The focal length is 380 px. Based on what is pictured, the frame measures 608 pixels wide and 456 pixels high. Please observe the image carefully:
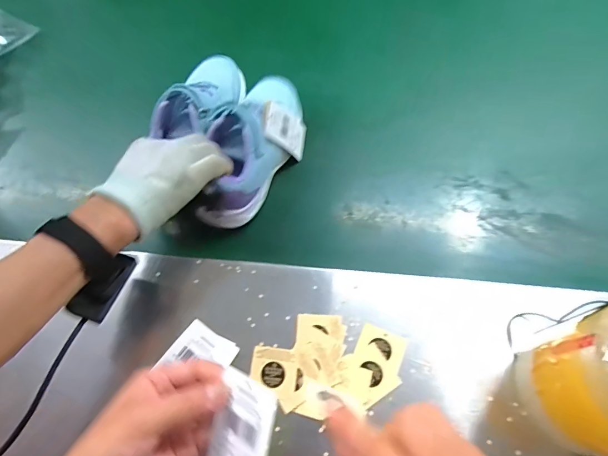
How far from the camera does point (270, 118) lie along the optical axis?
435 millimetres

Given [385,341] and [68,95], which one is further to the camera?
[68,95]

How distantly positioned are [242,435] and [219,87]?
39.4 cm

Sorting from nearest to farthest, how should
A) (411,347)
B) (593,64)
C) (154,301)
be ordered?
1. (411,347)
2. (154,301)
3. (593,64)

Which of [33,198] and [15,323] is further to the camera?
[33,198]

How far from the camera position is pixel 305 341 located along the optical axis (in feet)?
1.198

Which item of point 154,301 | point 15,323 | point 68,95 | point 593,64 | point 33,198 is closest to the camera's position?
point 15,323

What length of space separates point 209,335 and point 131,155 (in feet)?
0.617

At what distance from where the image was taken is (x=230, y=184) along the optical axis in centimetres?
39.9

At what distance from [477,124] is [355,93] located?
19.2 cm

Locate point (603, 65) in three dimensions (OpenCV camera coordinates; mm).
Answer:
(447, -243, 562)

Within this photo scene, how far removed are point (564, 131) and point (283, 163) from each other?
0.435 m

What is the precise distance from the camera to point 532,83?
587 mm

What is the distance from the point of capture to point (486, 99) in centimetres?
59.3

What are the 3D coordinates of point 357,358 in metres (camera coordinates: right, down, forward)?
(0.051, 0.124, 0.359)

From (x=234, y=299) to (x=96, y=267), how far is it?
131mm

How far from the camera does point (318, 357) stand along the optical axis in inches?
14.10

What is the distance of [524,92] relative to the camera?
58.9cm

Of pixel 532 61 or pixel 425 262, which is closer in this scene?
pixel 425 262

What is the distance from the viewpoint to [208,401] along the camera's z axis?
239mm

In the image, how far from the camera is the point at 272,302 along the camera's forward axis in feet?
1.270

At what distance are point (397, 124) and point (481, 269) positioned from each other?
0.244 meters

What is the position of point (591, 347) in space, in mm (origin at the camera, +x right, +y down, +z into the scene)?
(199, 83, 261)
